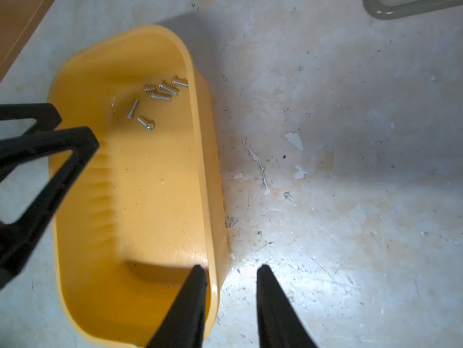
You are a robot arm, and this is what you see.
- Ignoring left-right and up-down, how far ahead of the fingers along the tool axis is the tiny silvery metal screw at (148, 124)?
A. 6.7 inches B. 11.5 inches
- A
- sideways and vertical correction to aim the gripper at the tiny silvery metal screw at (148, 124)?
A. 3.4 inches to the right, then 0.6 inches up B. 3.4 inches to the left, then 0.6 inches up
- B
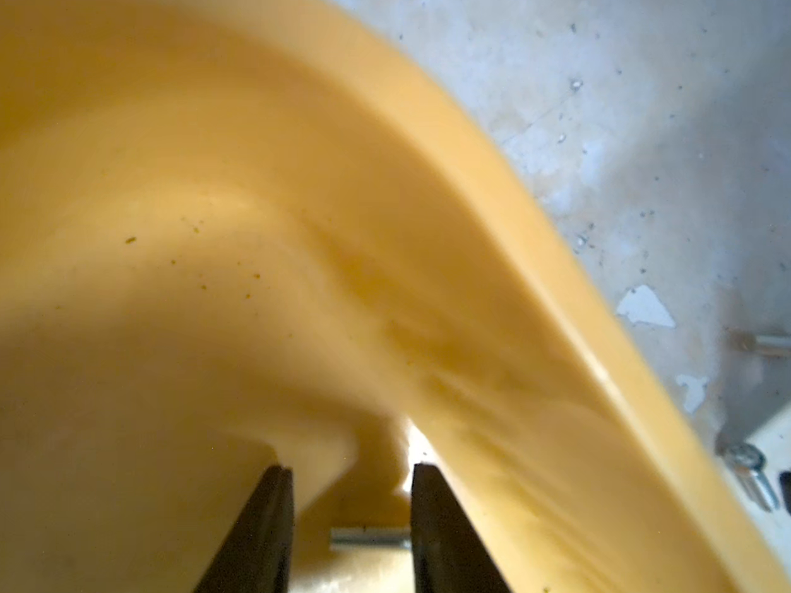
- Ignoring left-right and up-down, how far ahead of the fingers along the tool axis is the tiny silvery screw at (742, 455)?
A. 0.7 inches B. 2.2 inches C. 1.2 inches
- A
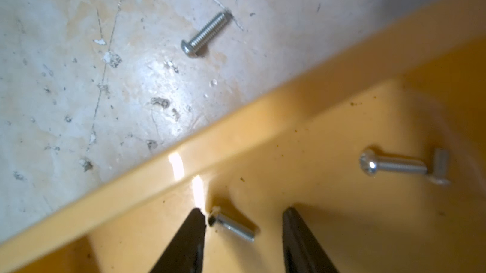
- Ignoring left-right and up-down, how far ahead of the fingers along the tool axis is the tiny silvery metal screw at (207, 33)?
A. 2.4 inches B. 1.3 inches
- B
